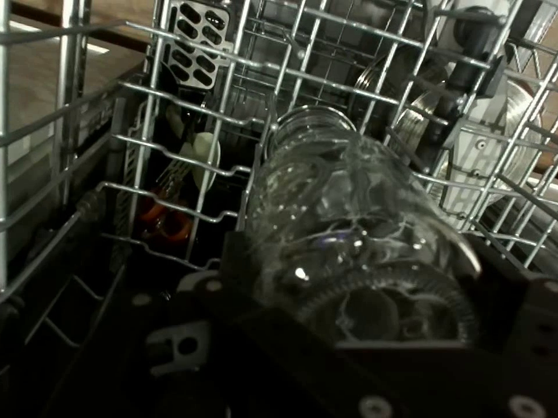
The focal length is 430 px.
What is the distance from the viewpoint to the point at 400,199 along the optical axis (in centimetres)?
14.3

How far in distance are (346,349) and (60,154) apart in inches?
9.58

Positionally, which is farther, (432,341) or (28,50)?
(28,50)

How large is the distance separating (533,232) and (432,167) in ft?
0.52

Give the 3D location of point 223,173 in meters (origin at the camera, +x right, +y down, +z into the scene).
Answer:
(-0.041, -0.026, 0.314)

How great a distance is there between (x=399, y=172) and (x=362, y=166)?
0.01 m

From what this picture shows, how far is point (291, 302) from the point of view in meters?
0.12

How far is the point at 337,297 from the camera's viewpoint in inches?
4.71

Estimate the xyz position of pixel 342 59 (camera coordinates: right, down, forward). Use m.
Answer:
(0.096, -0.229, 0.655)

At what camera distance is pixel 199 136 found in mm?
521

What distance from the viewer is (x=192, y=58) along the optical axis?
18.75 inches

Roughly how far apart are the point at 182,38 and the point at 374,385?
272 millimetres

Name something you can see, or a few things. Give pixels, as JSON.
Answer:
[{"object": "small clear glass bottle", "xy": [353, 209]}]

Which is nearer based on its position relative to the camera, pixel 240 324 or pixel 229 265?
pixel 240 324

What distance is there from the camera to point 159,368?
0.11 metres

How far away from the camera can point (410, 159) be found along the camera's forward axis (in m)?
0.33

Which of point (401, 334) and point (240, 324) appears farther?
point (401, 334)

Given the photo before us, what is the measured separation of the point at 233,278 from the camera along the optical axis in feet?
0.42
